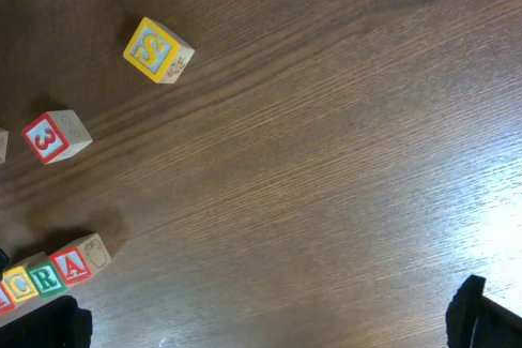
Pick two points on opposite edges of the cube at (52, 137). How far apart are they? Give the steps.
Physical size ≈ 4.1 cm
Edge pixels: (34, 150), (80, 120)
Size in the image = √((80 − 34)² + (150 − 120)²) = 55 px
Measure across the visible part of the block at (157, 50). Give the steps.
Physical size ≈ 3.3 cm
Edge pixels: (143, 73), (171, 31)
Size in the image = √((171 − 143)² + (73 − 31)²) = 50 px
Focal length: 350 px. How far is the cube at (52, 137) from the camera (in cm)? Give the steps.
Distance from the camera = focal length × physical size ÷ size in the image = 350 × 4.1 ÷ 55 = 26.1 cm
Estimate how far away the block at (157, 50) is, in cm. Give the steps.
Distance from the camera = focal length × physical size ÷ size in the image = 350 × 3.3 ÷ 50 = 23.1 cm
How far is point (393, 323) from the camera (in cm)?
29.2
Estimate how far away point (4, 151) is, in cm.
30.0
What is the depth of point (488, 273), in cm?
26.8
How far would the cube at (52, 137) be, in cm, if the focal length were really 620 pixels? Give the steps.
Distance from the camera = focal length × physical size ÷ size in the image = 620 × 4.1 ÷ 55 = 46.2 cm
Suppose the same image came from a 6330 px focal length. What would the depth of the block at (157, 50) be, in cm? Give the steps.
Distance from the camera = focal length × physical size ÷ size in the image = 6330 × 3.3 ÷ 50 = 417.8 cm
